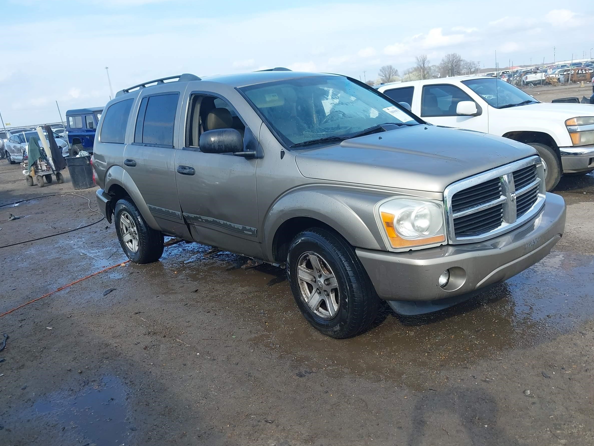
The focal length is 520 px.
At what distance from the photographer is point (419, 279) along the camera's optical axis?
309 cm

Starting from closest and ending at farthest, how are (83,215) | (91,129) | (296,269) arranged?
(296,269) → (83,215) → (91,129)

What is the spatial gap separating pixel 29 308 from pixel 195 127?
249 centimetres

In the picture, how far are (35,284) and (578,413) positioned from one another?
559 cm

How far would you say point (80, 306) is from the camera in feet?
16.9

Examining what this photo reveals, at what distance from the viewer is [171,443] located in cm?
284

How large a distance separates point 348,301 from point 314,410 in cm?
76

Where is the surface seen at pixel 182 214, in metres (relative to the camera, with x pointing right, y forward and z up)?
(-1.08, 4.96, 0.08)

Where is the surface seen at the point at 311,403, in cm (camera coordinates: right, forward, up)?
(8, 306, -106)

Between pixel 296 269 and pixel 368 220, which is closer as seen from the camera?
pixel 368 220

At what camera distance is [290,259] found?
386cm

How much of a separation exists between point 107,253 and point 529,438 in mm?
5898

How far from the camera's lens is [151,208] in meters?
5.44

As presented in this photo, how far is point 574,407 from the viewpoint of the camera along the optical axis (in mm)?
2763

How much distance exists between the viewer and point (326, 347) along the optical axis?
3712 millimetres

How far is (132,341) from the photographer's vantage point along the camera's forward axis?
4174 millimetres

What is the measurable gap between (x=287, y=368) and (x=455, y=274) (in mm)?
1258

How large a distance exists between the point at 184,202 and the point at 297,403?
242cm

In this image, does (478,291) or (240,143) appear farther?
(240,143)

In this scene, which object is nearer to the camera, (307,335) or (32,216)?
(307,335)

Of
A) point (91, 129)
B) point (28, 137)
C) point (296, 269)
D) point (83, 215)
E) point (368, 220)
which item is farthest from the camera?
point (28, 137)

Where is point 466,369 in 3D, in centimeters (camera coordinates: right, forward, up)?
(105, 324, -91)

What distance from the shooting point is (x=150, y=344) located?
4.08 m
